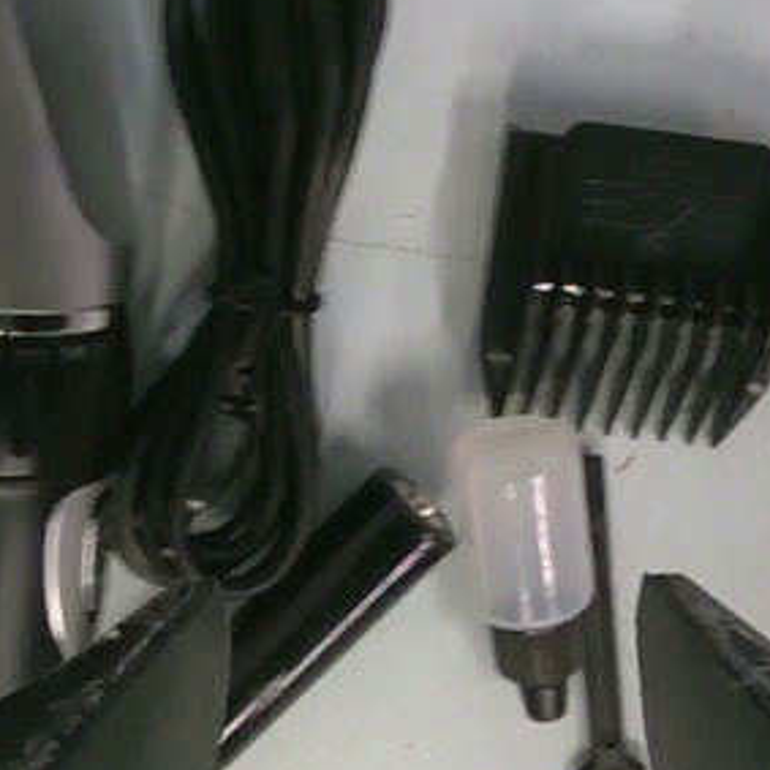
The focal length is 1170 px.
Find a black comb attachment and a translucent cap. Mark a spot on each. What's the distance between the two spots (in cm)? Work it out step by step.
Black comb attachment: pixel (648, 219), depth ≈ 17.6 cm
Translucent cap: pixel (512, 469), depth ≈ 18.4 cm
Gap across the image ≈ 4.3 cm
Depth gap = 18.4 - 17.6 = 0.8 cm
Straight-line distance = √(gap across the image² + depth gap²) = √(4.3² + 0.8²) = 4.4 cm
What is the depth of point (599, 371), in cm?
18.8
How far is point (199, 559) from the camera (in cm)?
18.7
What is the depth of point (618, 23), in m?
0.178
